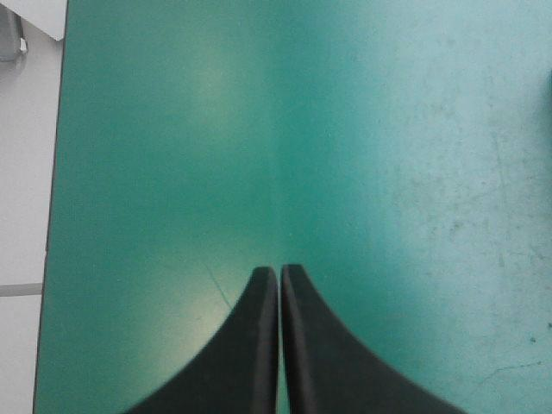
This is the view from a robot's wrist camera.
Say the depth of the spot at pixel x=145, y=378. Tell me briefly.
The camera is 304 mm from the spot at pixel x=145, y=378.
Find the depth of the spot at pixel x=536, y=333. Tell me briefly.
The depth is 256 mm.
what depth is the spot at pixel x=176, y=334 at
Tell me briefly.
305 mm, roughly.
Depth to the spot at pixel x=435, y=272, please. Tell me briefly.
It's roughly 274 mm from the lens.
